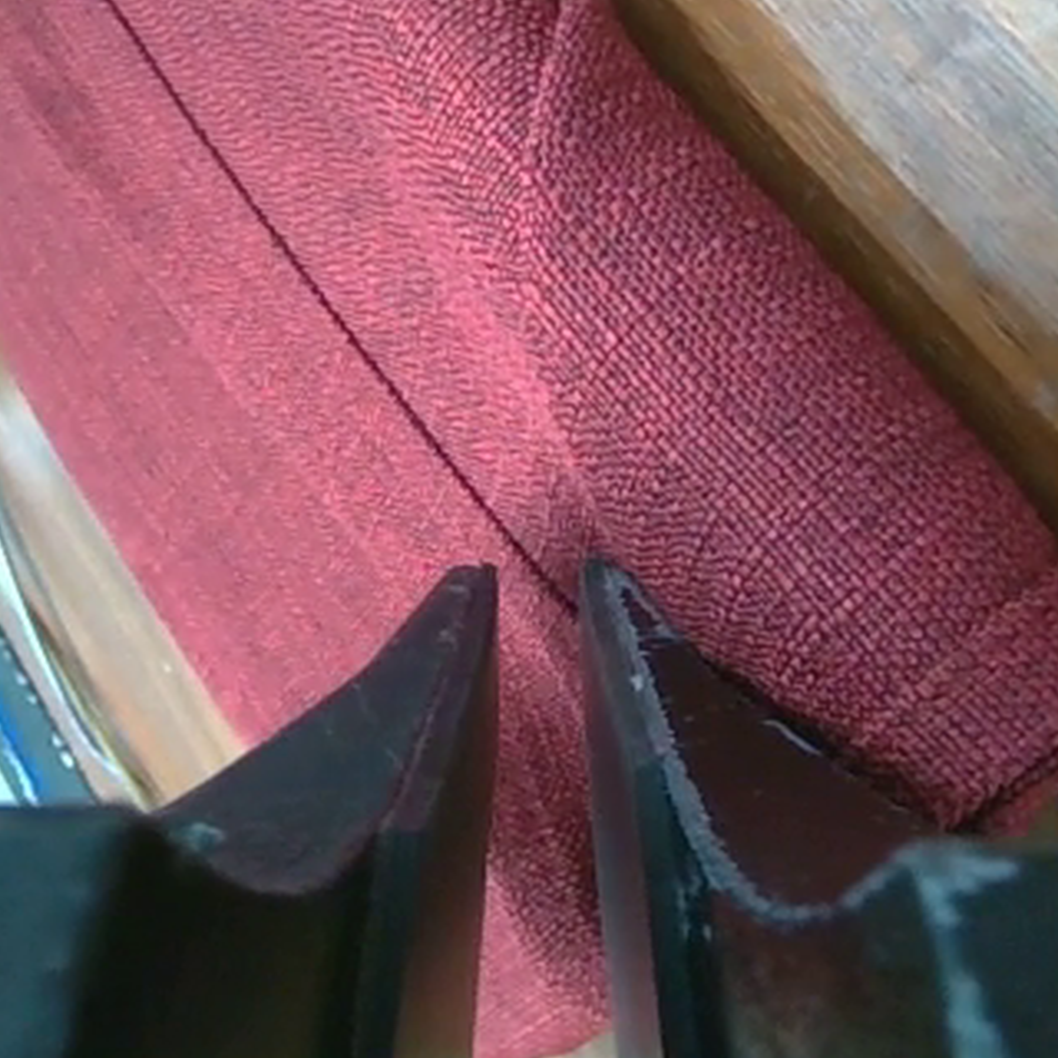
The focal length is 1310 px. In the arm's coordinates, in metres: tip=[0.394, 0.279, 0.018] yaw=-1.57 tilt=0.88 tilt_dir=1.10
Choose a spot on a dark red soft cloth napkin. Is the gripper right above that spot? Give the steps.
Dark red soft cloth napkin: at (368, 282)
Going straight down, the gripper lands at: (559, 579)
Error right in the picture ≈ -0.036 m
Error up in the picture ≈ 0.026 m
Picture right, in the arm's axes = (cos(yaw), sin(yaw)) = (cos(-1.57), sin(-1.57)) = (0.001, -1.000)
Picture up, in the arm's axes = (-sin(yaw), cos(yaw)) = (1.000, 0.001)
Move = error right × picture right + error up × picture up = -0.036 × (0.001, -1.000) + 0.026 × (1.000, 0.001) = (0.026, 0.036) m
New position = tip + move = (0.394, 0.279) + (0.026, 0.036) = (0.420, 0.315) m
Length of the move = √(0.026² + 0.036²) = 0.044 m
Lined up (within 0.02 m)? 0.044 ≥ 0.02, so no
